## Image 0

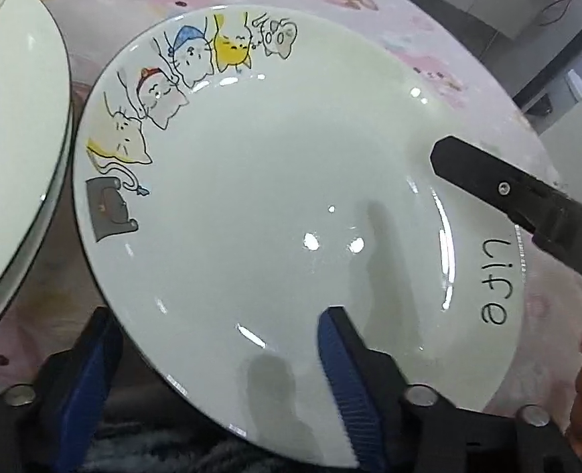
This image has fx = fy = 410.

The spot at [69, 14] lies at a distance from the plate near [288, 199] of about 5.9 in.
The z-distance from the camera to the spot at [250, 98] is 7.1 in.
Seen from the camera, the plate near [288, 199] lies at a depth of 6.7 in.
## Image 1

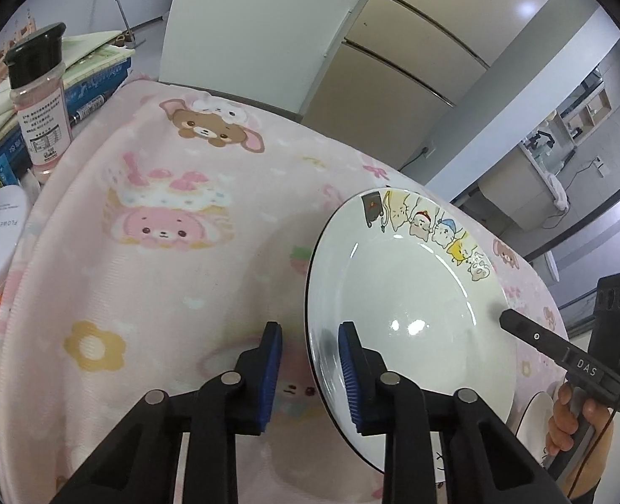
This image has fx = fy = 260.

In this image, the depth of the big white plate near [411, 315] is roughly 6.7 in.
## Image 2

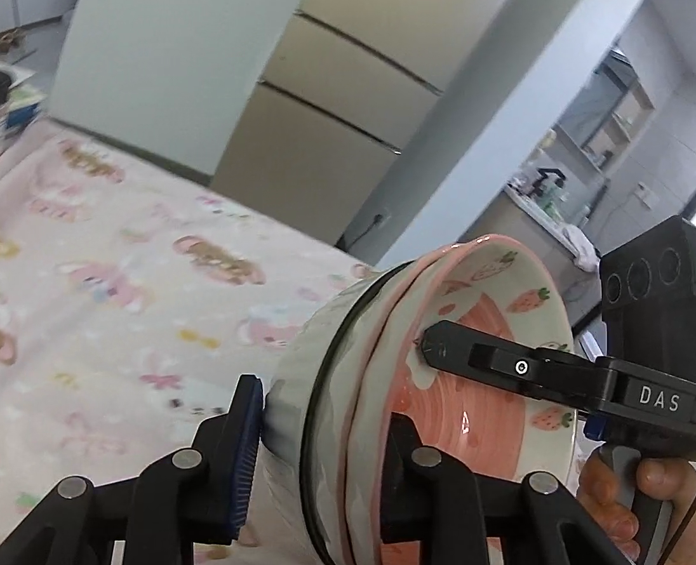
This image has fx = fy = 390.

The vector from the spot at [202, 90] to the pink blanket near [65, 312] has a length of 62.3 in.
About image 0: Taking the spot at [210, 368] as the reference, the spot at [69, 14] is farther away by 2.3 in.
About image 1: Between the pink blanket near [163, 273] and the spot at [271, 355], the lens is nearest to the spot at [271, 355].
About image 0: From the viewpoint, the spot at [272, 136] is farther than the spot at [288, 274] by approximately 1.0 in.
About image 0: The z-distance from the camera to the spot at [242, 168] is 6.5 in.
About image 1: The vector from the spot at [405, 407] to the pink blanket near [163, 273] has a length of 4.8 in.
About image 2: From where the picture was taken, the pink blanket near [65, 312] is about 9.5 in away.
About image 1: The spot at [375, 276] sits 6.6 in from the camera.
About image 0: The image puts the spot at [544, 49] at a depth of 59.1 in.
